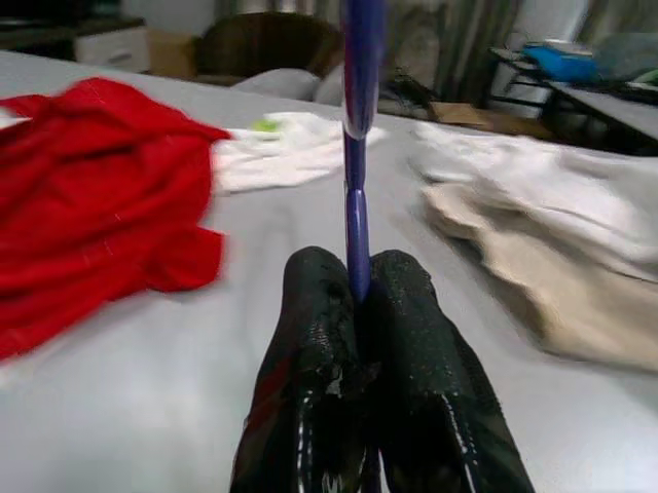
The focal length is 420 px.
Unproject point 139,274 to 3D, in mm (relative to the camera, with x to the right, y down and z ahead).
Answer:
(-125, 20, 275)

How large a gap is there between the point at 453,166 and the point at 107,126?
361 millimetres

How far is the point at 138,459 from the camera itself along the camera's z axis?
0.629ft

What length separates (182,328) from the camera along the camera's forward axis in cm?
26.2

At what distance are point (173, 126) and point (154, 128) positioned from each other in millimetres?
24

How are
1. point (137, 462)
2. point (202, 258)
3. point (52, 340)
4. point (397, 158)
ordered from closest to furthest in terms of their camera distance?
point (137, 462), point (52, 340), point (202, 258), point (397, 158)

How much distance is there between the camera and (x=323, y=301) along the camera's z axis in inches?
2.81

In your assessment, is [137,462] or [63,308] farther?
[63,308]

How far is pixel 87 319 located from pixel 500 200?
0.342 m

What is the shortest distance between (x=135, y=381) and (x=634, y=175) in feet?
1.376

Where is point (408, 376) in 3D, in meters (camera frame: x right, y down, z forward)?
(0.011, 0.019, 0.060)

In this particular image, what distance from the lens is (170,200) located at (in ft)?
1.057

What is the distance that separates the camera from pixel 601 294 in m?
0.326

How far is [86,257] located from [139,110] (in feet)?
0.534

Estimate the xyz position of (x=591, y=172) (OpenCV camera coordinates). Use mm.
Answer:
(257, -70, 411)

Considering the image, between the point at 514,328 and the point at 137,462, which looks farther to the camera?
the point at 514,328

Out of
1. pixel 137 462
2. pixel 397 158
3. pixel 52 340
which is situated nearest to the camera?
pixel 137 462

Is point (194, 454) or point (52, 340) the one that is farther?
point (52, 340)

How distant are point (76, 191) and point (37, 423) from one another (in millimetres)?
166

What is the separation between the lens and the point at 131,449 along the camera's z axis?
195 mm

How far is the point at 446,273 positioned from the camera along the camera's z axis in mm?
354

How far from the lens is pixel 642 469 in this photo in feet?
0.729

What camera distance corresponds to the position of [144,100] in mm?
400
